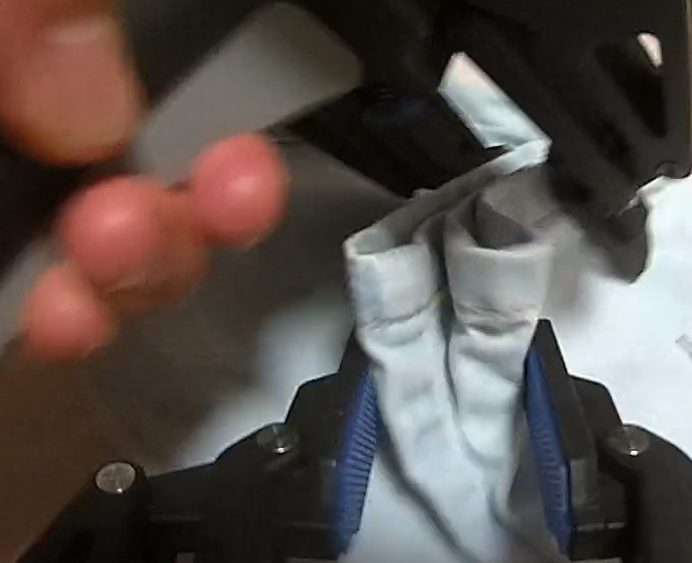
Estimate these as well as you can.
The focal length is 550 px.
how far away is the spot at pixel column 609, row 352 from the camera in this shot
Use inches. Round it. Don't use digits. six inches
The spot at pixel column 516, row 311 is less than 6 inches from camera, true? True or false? true
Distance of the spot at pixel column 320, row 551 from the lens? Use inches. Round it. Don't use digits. three inches
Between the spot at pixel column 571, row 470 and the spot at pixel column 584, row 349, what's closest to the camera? the spot at pixel column 571, row 470
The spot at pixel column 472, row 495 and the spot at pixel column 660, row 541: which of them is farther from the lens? the spot at pixel column 472, row 495
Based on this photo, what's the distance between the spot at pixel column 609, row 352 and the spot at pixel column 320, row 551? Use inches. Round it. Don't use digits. four inches
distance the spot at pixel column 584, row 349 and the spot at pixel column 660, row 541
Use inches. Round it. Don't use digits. three inches
